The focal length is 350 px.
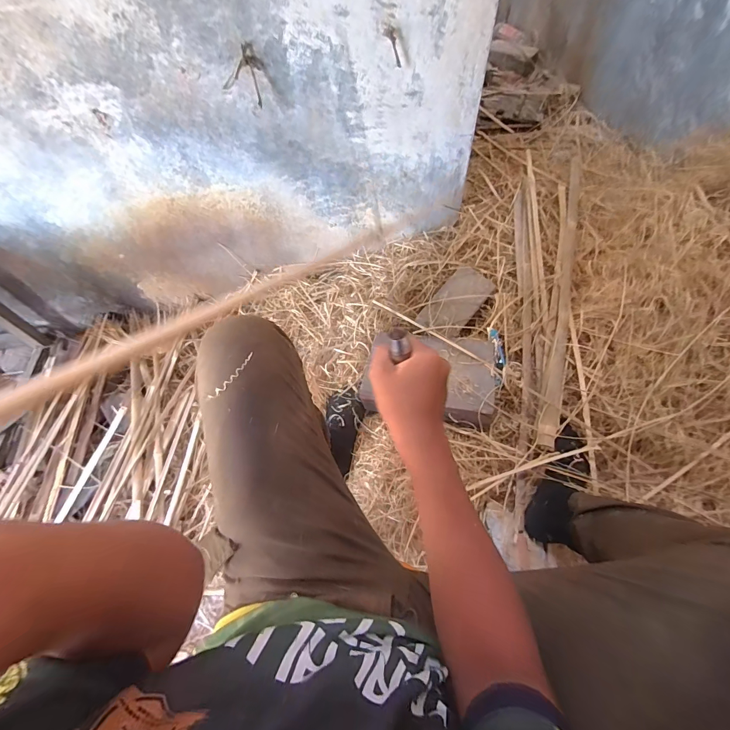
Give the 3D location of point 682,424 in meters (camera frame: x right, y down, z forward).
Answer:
(0.590, 0.112, 0.659)

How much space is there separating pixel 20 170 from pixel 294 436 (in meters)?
0.763

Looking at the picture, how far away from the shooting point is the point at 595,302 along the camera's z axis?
76.7cm

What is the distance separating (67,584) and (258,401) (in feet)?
0.912

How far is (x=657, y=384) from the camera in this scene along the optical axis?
0.667 metres

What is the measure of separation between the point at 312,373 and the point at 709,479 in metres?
0.815

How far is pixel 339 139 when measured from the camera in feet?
2.392

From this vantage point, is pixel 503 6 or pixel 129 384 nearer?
pixel 129 384

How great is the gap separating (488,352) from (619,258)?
0.365 m

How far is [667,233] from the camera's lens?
77.3 cm

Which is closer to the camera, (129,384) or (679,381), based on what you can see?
(679,381)

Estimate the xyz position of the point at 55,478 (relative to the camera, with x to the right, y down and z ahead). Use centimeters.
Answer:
(-69.6, 25.6, 79.8)

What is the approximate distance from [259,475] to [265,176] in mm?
658

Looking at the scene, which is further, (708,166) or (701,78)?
(701,78)

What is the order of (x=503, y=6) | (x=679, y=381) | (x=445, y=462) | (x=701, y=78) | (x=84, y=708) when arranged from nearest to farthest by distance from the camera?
(x=84, y=708), (x=445, y=462), (x=679, y=381), (x=701, y=78), (x=503, y=6)

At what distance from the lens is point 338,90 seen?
25.63 inches

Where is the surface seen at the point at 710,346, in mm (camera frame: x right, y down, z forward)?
(662, -35, 678)

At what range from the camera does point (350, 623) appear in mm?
301

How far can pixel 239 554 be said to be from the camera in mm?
397

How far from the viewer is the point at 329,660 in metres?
0.281

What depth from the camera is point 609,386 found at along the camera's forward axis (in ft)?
2.374

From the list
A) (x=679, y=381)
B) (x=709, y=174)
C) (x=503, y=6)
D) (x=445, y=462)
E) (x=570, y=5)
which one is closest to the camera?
(x=445, y=462)

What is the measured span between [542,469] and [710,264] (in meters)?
0.543
